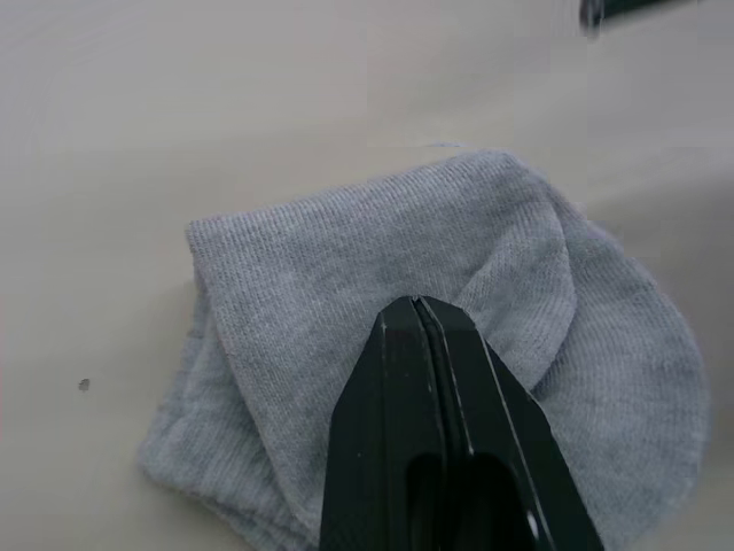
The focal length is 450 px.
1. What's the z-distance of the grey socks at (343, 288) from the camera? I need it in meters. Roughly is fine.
It's roughly 0.10 metres from the lens.
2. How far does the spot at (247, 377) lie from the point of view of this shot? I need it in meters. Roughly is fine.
The camera is 0.09 metres from the spot at (247, 377).
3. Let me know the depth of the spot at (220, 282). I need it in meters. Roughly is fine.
I'd estimate 0.09 metres.
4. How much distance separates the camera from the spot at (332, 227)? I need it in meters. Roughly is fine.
Close to 0.10 metres.
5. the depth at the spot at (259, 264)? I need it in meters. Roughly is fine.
That's 0.09 metres.
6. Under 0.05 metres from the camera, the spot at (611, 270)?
no
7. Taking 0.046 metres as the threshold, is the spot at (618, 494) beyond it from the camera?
yes
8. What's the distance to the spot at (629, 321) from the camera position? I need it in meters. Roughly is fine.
0.10 metres, roughly.
